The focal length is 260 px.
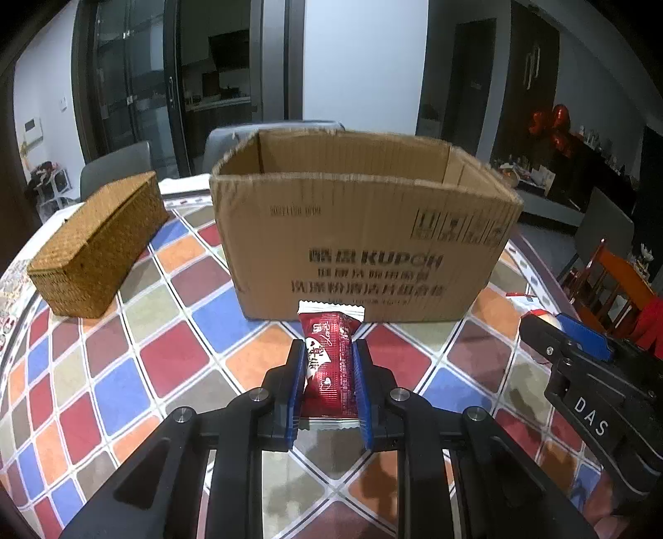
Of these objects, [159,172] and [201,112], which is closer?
[159,172]

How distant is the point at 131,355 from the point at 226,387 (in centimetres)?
12.1

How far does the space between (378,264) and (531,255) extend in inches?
14.31

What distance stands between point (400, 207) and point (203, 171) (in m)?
0.598

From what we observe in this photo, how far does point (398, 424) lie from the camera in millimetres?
66

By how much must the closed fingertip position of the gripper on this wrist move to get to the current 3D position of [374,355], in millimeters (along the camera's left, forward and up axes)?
(-43, 95, -33)

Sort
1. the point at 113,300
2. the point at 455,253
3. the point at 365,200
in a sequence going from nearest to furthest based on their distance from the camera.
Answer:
the point at 365,200, the point at 455,253, the point at 113,300

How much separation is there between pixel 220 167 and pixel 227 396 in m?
0.181

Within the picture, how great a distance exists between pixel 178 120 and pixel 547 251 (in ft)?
9.808

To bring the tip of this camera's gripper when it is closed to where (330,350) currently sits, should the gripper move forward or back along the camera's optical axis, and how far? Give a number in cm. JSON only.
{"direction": "back", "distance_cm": 2.1}

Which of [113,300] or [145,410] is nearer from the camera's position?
[145,410]

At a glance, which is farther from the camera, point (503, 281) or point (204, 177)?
point (204, 177)

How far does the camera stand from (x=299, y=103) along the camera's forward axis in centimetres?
101.7

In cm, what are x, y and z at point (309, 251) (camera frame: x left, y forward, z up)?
(1.4, 18.0, 2.2)

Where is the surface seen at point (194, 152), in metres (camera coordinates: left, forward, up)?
(1.802, 2.777, 1.740)

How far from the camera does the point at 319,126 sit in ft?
1.787

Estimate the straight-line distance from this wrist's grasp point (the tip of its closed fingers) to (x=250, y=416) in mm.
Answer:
70

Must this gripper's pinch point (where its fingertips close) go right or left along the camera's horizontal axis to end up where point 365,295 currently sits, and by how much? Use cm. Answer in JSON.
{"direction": "right", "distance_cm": 3.2}

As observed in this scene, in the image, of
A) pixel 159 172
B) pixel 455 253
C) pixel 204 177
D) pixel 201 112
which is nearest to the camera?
pixel 455 253

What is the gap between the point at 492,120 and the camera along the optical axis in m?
1.679

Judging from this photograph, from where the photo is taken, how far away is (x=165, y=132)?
1.147 m

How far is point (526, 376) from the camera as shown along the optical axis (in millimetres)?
199

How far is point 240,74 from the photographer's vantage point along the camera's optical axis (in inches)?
94.40

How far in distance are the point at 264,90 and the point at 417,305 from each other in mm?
1486

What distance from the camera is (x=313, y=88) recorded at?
966 millimetres

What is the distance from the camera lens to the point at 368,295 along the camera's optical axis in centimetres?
21.6

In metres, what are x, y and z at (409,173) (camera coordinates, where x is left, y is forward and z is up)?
(-0.096, 0.273, 0.129)
